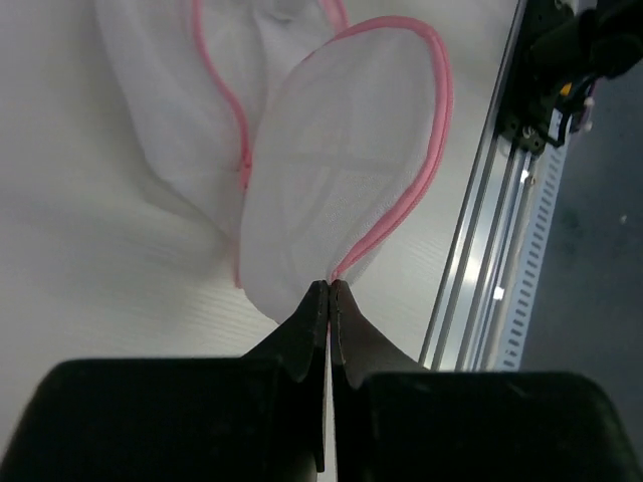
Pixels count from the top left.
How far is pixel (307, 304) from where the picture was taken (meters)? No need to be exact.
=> 0.12 meters.
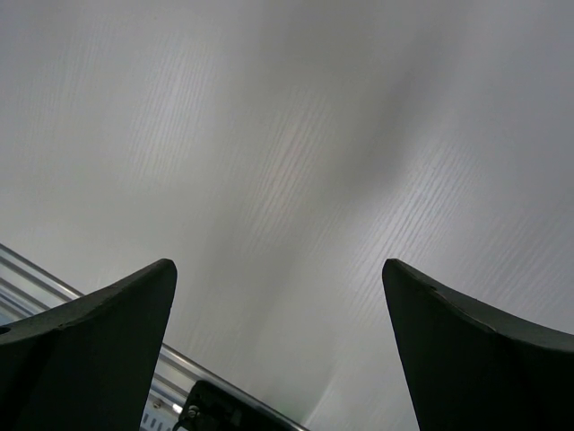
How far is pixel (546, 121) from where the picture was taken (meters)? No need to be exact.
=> 0.24 meters.
